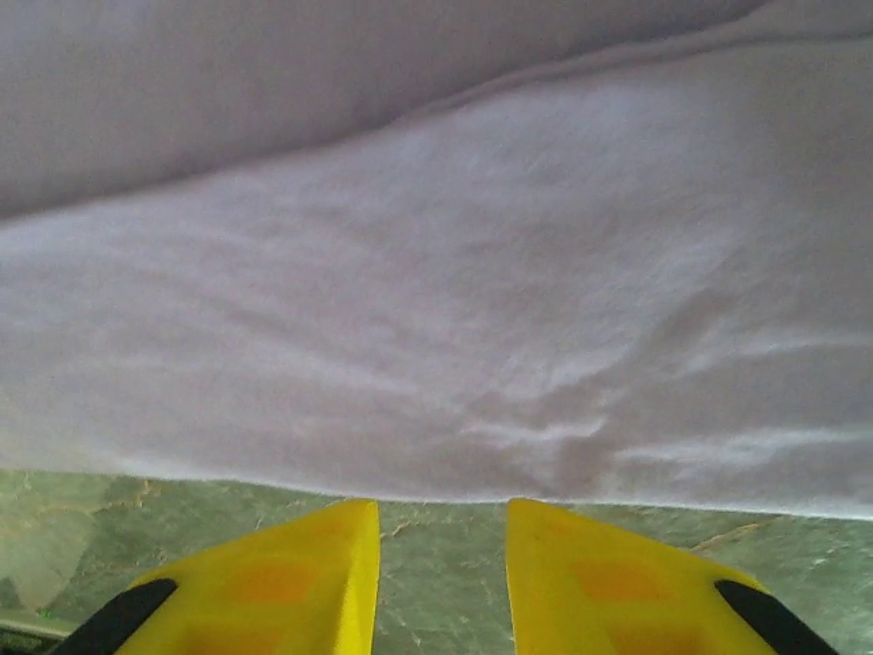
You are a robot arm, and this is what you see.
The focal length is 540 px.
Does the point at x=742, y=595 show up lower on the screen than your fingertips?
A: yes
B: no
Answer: A
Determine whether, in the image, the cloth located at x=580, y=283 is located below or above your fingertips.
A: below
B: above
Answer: B
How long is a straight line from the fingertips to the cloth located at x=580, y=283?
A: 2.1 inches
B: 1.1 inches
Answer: A
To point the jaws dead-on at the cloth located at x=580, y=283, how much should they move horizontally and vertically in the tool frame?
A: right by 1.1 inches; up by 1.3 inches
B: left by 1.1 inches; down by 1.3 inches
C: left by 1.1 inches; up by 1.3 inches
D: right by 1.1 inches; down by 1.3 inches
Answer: A
